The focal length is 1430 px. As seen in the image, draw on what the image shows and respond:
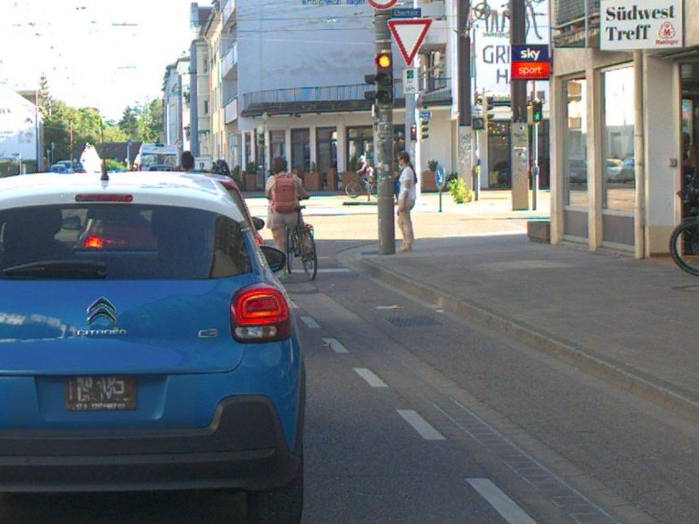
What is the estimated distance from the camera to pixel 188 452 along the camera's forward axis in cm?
548

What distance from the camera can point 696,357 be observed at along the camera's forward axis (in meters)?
10.4

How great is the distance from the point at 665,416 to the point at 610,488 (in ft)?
6.38

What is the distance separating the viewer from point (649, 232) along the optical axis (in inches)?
759

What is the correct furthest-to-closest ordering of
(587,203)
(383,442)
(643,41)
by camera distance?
(587,203) > (643,41) > (383,442)

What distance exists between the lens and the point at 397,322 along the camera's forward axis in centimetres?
1452

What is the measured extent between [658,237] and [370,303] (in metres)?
4.80

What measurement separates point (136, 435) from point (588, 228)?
1752 centimetres

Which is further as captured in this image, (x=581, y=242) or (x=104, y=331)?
(x=581, y=242)

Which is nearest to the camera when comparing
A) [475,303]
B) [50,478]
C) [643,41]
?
[50,478]

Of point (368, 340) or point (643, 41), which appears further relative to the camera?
point (643, 41)

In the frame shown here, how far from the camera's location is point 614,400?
950 centimetres

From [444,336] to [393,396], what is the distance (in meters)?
3.17

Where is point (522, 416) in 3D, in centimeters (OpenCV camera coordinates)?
(109, 92, 912)

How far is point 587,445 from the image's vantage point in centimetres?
815

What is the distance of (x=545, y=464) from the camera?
780cm

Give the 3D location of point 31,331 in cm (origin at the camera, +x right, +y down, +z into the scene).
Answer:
(-125, 26, 554)

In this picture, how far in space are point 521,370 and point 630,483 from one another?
12.1ft

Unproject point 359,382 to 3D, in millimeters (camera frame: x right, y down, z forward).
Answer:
(68, 831, 10450)

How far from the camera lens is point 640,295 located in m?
14.6

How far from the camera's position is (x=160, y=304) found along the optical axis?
558cm

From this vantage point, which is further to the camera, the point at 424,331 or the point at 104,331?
the point at 424,331

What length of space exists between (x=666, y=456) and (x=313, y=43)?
67169 mm
